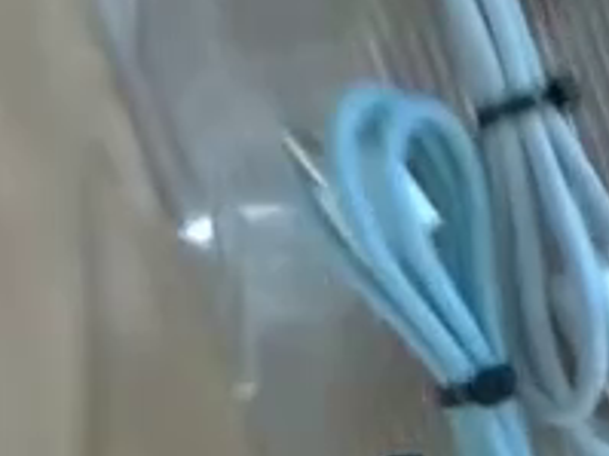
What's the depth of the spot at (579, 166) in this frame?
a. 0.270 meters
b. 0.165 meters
b. 0.165 meters
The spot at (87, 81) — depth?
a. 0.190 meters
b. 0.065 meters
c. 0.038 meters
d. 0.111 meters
a. 0.190 meters
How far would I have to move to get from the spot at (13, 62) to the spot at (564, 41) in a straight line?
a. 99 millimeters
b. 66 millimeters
a. 99 millimeters
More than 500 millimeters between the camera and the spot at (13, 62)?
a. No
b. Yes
a. No
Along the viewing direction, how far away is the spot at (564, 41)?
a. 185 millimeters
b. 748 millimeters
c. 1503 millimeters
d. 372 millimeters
a. 185 millimeters
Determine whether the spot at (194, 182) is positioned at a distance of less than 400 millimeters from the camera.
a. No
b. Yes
b. Yes
